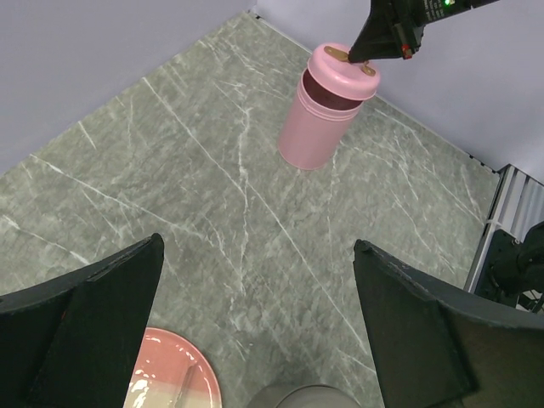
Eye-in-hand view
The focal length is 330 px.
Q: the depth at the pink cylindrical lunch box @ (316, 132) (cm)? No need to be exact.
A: 53
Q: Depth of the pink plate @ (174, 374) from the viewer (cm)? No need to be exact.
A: 42
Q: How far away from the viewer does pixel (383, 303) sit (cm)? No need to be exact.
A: 11
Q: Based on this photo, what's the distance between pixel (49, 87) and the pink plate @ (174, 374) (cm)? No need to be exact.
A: 44
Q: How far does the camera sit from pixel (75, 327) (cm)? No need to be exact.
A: 8
